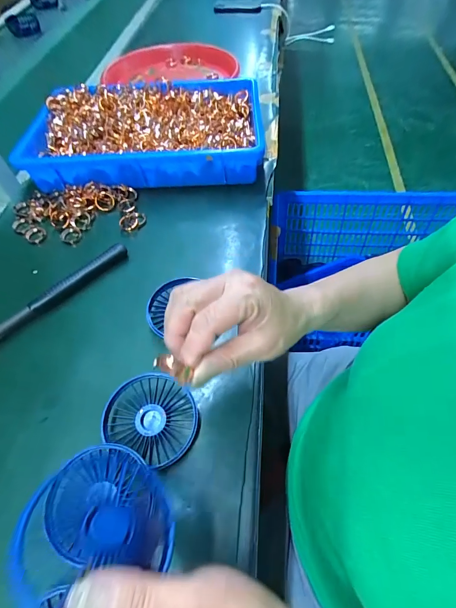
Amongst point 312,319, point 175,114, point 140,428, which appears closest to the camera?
point 312,319

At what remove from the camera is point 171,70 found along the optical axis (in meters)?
0.784

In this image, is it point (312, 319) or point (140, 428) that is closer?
point (312, 319)

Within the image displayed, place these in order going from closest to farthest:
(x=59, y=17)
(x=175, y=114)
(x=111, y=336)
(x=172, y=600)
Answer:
(x=172, y=600) → (x=111, y=336) → (x=175, y=114) → (x=59, y=17)

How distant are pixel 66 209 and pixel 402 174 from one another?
1681 mm

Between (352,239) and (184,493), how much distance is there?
106.1cm

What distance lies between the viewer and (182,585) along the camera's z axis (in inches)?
6.41

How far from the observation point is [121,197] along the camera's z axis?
1.668 feet

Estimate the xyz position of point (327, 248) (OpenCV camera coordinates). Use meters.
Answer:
(0.368, -0.204, 1.186)

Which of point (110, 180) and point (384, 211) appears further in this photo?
point (384, 211)

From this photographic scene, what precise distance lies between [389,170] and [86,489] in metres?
1.932

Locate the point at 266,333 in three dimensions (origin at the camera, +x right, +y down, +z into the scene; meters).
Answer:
(0.028, 0.022, 0.234)

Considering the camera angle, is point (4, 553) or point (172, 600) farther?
point (4, 553)

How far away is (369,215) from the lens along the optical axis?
1049 millimetres

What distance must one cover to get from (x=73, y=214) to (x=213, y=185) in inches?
8.20

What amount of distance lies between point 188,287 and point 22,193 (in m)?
0.444

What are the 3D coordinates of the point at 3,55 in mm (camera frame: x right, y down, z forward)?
(-580, -641, 913)

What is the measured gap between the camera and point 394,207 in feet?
3.334

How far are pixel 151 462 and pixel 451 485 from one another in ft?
0.774

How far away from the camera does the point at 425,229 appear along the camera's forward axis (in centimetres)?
105.8

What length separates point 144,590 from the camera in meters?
0.160

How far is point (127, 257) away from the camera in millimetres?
450

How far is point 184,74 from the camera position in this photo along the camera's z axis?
78.6cm
